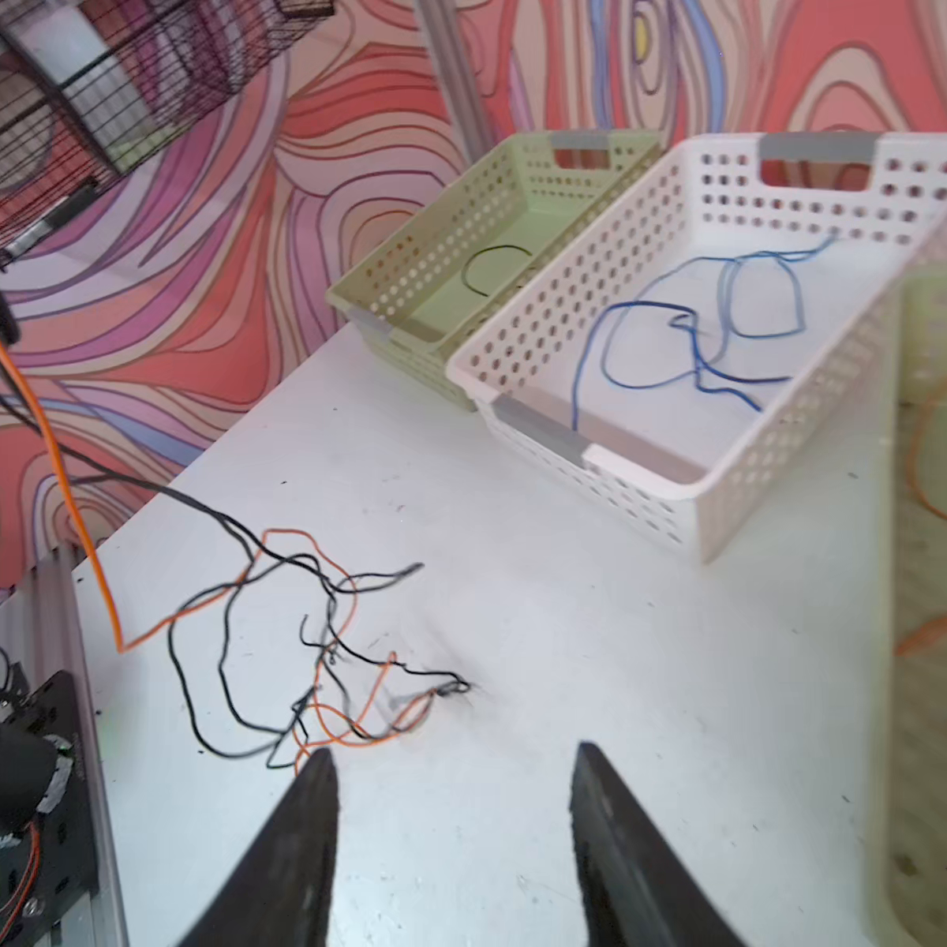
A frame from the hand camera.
Projected onto the approach axis, the distance from the fingertips to the grey strip at <514, 412> comes to 252 mm.
Centering the tool tip on the white basket at <672, 455> calls for a sideways translation of 160 mm right.
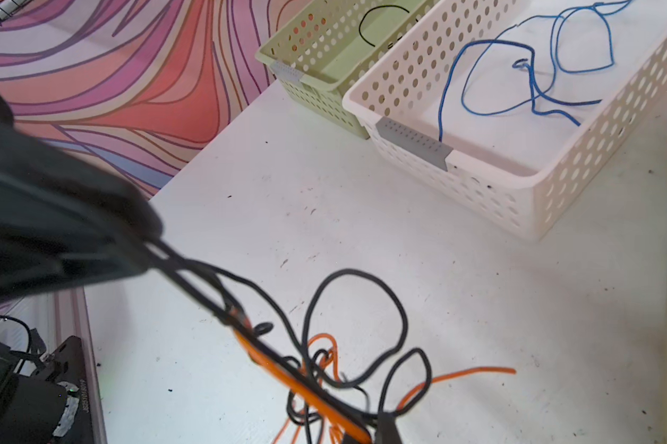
Projected onto the approach axis, the distance from the fingertips to the white basket at <519, 192> comes to 142 mm.
Centering the tool tip on the grey strip at <412, 141> calls for a sideways translation of 39 mm right.
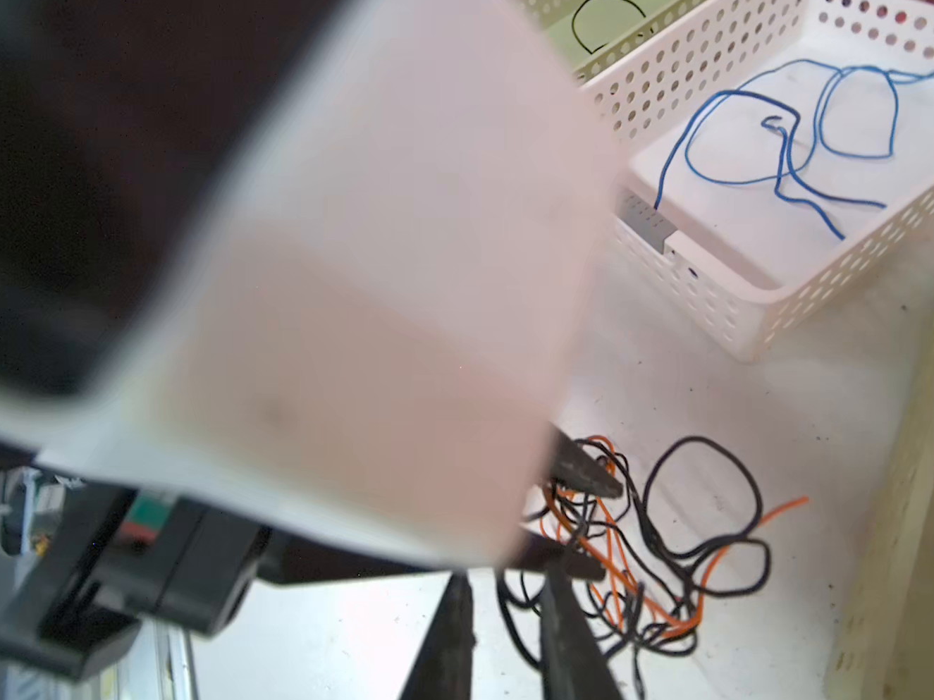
Projected onto the approach axis, the distance from the fingertips to the white basket at <749, 261> comes to 251 mm.
Centering the tool tip on the white basket at <749, 261> calls for a sideways translation of 179 mm right.
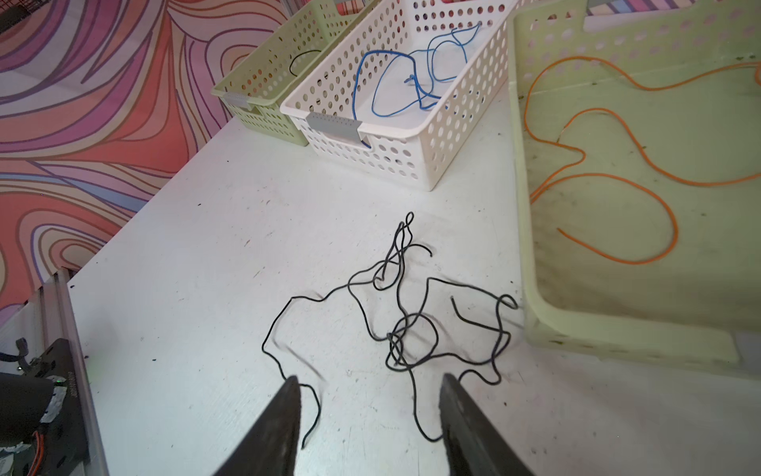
Projected onto the approach axis, the distance from the fingertips to the white basket at <416, 141> comes to 177 mm.
Centering the tool tip on the white basket at <416, 141> calls for a sideways translation of 47 mm right.
